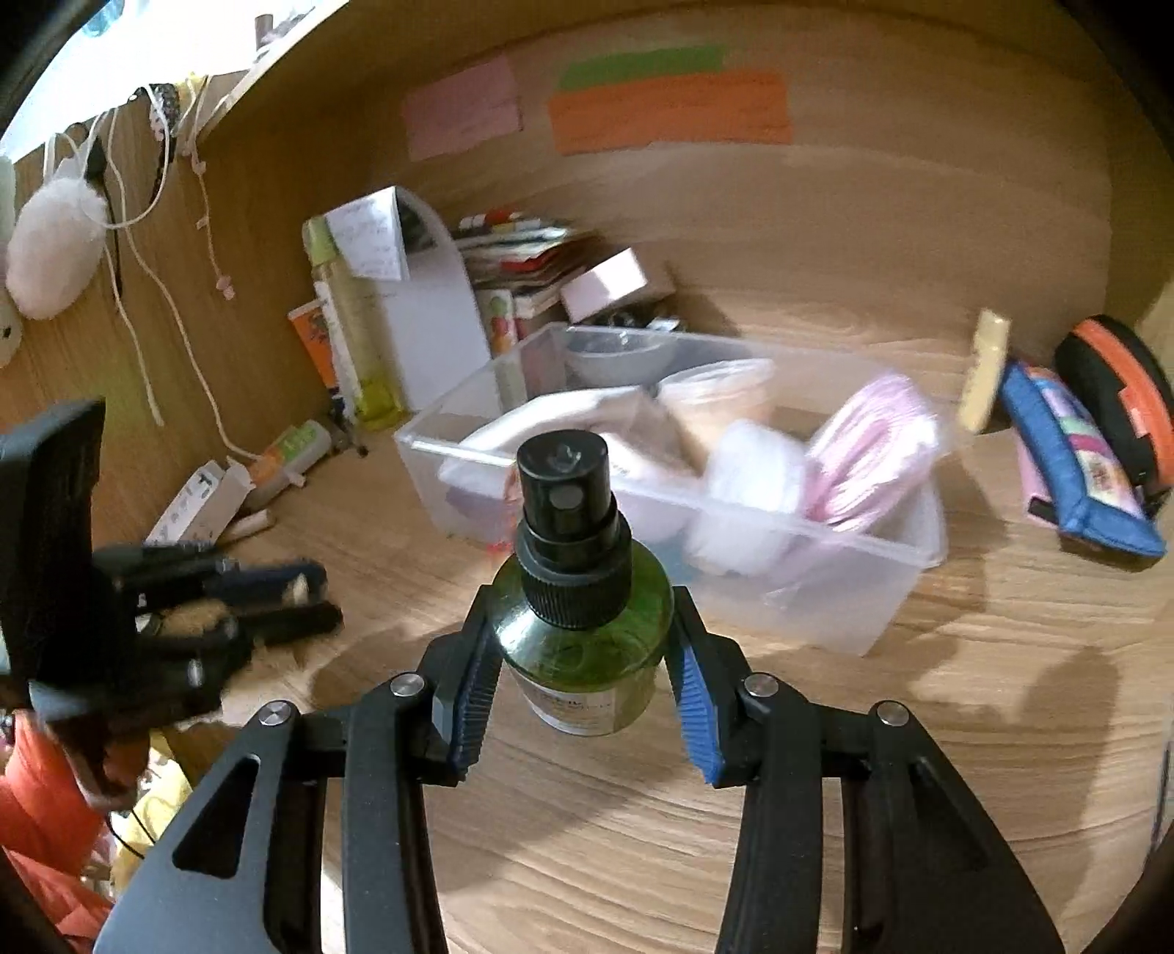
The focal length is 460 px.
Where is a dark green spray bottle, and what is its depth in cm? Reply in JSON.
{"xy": [580, 607], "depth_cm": 8.0}
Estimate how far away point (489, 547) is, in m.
0.265
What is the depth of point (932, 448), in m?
0.135
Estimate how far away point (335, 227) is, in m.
0.300
